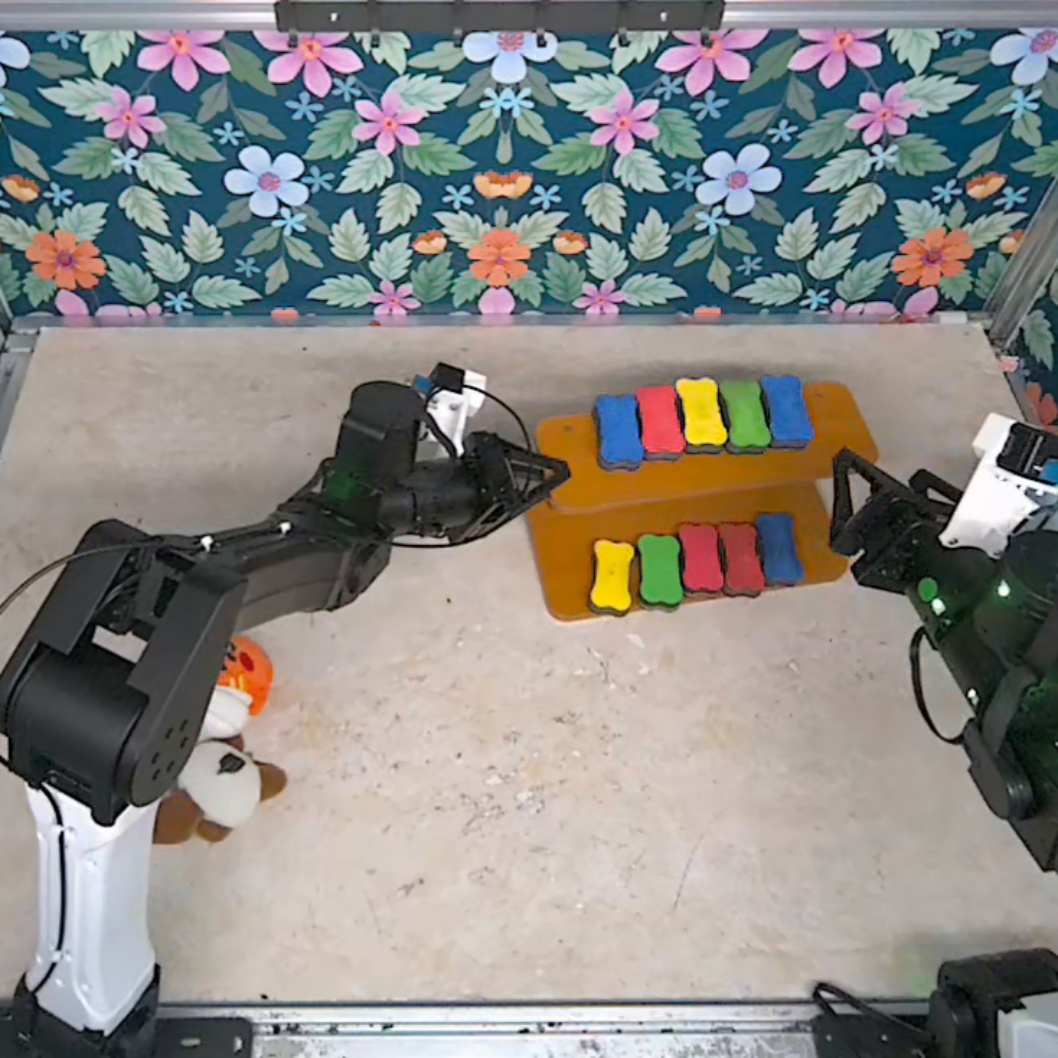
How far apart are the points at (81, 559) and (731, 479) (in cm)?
57.3
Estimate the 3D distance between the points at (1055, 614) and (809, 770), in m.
0.390
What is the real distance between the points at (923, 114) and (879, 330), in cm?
27.3
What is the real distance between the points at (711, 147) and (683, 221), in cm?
9.7
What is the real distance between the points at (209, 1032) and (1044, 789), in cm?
58.8
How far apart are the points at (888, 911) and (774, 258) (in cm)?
68.3
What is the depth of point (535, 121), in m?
1.076
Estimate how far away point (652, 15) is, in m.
0.944
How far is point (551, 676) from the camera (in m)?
0.955
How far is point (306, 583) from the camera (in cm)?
70.1
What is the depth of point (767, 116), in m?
1.073
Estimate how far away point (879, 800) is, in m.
0.887
